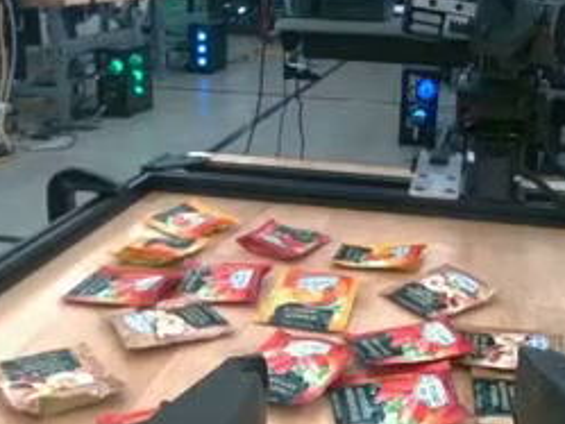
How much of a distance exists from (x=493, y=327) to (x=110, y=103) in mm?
4869

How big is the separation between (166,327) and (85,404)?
93 millimetres

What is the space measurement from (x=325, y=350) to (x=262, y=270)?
0.474ft

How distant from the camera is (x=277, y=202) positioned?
77.6 cm

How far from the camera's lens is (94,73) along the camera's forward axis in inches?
198.58

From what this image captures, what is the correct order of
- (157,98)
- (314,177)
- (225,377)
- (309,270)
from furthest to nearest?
(157,98) → (314,177) → (309,270) → (225,377)

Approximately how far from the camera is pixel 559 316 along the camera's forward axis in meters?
0.532

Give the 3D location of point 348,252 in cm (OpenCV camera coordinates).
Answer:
(5.8, 3.6, 64.2)

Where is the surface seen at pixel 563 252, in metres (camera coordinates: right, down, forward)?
(0.255, 0.037, 0.652)

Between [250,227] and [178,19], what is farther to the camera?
[178,19]

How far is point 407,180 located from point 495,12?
291mm

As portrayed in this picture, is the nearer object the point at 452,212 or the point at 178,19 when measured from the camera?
the point at 452,212

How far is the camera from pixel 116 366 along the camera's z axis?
46.3cm

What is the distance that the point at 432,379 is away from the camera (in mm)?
433

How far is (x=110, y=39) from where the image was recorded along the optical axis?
5088 mm

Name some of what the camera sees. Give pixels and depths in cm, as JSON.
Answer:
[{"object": "sachets", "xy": [311, 325], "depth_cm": 51.1}]

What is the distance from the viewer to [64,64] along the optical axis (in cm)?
479.5

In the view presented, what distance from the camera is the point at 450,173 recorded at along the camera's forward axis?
0.804m
